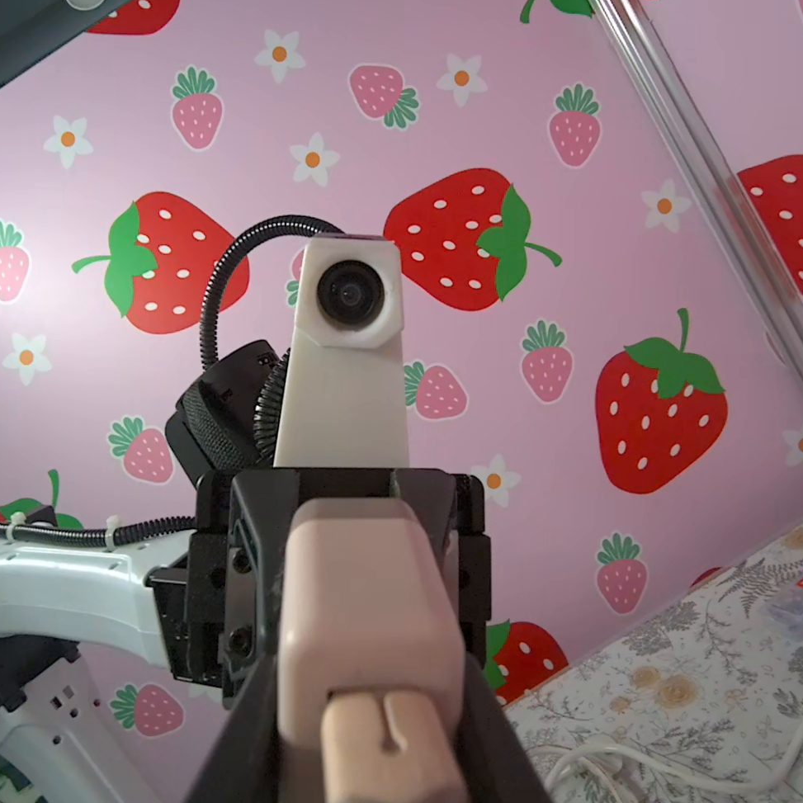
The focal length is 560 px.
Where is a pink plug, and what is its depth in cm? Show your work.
Location: (387, 757)
Endpoints: (324, 789), (464, 784)
Apparent size = √((464 − 324)² + (789 − 784)²) = 140 px
Physical size ≈ 1.6 cm
Distance = focal length × physical size / apparent size = 560 × 1.6 / 140 = 6.4 cm
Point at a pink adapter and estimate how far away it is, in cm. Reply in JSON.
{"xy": [358, 578], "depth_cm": 8.2}
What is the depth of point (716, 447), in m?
0.711
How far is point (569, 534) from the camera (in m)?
0.714
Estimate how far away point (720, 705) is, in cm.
49.1
